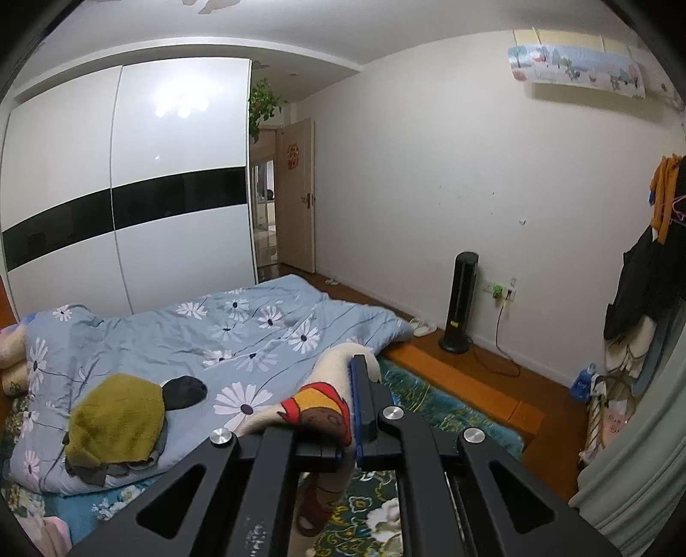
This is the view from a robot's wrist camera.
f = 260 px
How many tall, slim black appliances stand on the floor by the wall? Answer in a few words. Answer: Just one.
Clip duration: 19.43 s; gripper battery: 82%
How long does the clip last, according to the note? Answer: The clip lasts 19.43 s.
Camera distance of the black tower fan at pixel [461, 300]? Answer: 1.67m
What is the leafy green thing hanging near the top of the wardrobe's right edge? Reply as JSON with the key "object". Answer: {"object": "plant"}
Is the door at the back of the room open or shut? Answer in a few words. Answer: It is open.
